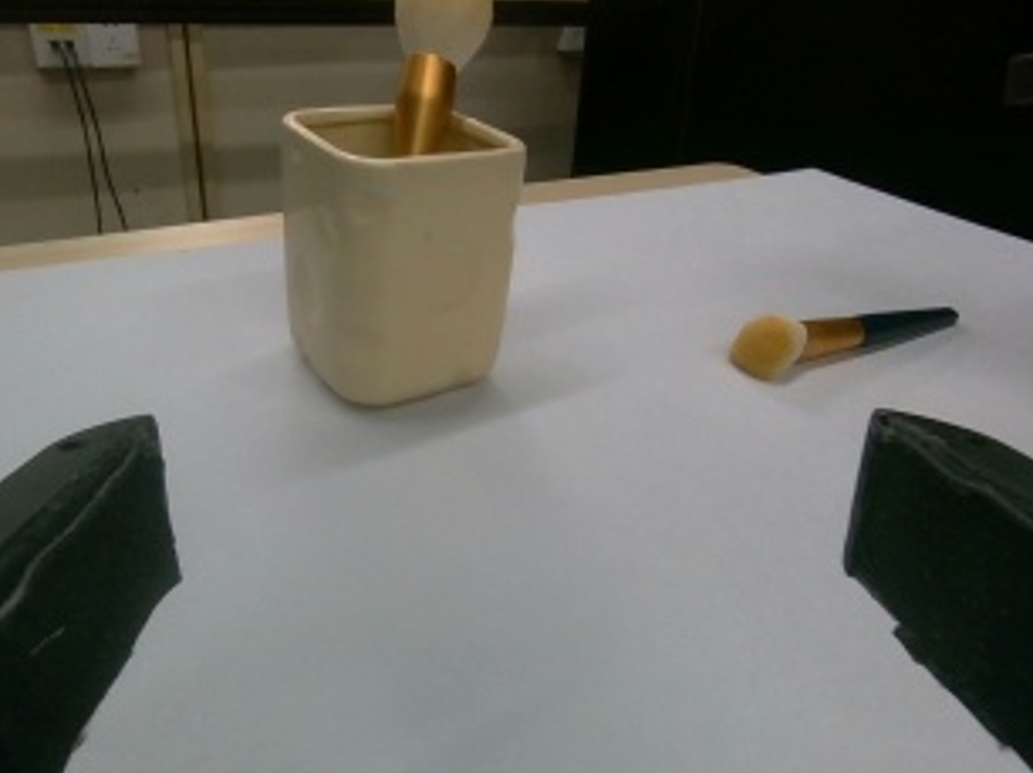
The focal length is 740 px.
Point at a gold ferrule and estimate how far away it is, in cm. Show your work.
Pixel: (427, 82)
Endpoints: (396, 104), (450, 104)
Size in pixels = 450 - 396 = 54 px
Real size: about 2.3 cm
Distance = focal length * real size / size in pixels = 740 * 2.3 / 54 = 31.5 cm
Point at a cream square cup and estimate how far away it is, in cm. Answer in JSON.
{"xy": [396, 217], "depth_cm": 26.5}
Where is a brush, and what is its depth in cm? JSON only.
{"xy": [774, 342], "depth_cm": 35.8}
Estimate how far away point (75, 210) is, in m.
1.378
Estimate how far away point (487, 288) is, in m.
0.307
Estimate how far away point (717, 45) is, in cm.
138.0
